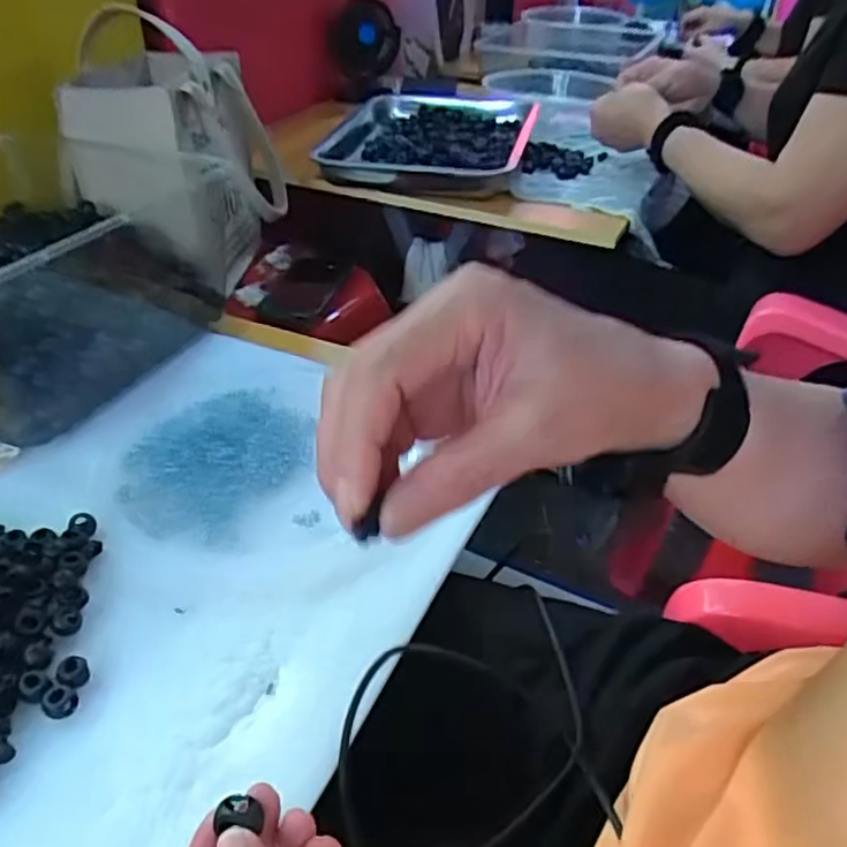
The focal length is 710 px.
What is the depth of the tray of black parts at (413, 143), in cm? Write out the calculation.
Opposite edges: (330, 134), (529, 141)
Physical size ~ 28.2 cm
Apparent size = sqrt((529 - 330)**2 + (141 - 134)**2) = 199 px
Distance = focal length * physical size / apparent size = 710 * 28.2 / 199 = 100.6 cm
